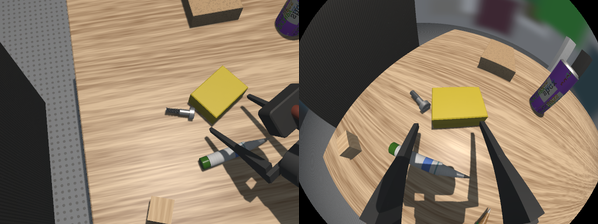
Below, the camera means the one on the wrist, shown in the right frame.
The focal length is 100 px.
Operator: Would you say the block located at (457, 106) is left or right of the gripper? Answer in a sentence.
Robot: To reach the block located at (457, 106), the hand has to go right.
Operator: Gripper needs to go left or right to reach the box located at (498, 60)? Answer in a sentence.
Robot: The box located at (498, 60) lies to the gripper's right.
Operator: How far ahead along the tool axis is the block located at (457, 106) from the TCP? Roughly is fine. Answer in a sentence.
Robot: Only counting the approach direction, the block located at (457, 106) is forward of the fingertip plane by 2 centimeters.
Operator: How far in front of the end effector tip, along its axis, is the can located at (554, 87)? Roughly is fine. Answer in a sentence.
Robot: The forward distance from the fingertips along the gripper's pointing direction to the can located at (554, 87) is 2 centimeters.
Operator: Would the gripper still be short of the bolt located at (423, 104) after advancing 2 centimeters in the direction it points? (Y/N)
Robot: Y.
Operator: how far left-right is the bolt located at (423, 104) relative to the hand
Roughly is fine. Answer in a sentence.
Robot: Taken left-right from the claw, the bolt located at (423, 104) is located 4 centimeters to the left.
